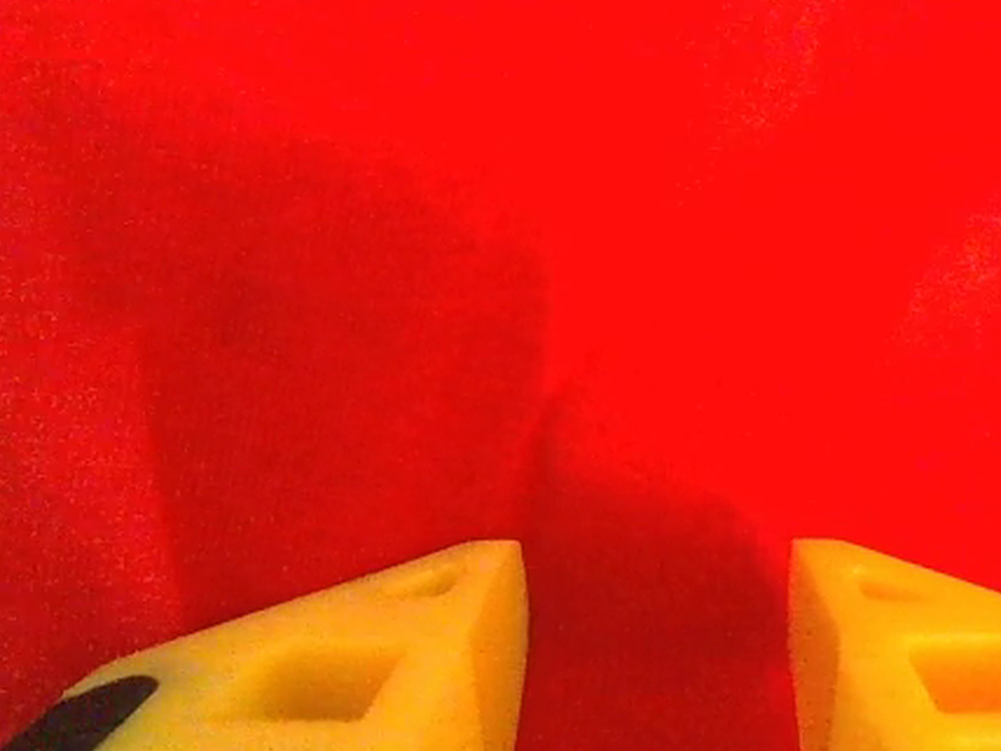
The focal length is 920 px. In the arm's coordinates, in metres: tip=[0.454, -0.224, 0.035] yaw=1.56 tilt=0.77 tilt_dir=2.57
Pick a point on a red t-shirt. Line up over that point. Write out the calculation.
Red t-shirt: pixel (653, 36)
Going straight down, the gripper lands at: (623, 581)
Offset right in the image ≈ 0.003 m
Offset up in the image ≈ 0.063 m
Image right, in the arm's axes = (cos(yaw), sin(yaw)) = (cos(1.56), sin(1.56)) = (0.011, 1.000)
Image up, in the arm's axes = (-sin(yaw), cos(yaw)) = (-1.000, 0.011)
Move = offset right · image right + offset up · image up = 0.003 · (0.011, 1.000) + 0.063 · (-1.000, 0.011) = (-0.063, 0.004) m
New position = tip + move = (0.454, -0.224) + (-0.063, 0.004) = (0.391, -0.220) m
Length of the move = √((-0.063)² + 0.004²) = 0.063 m
Lined up before the move (within 0.02 m)? 0.063 ≥ 0.02, so no
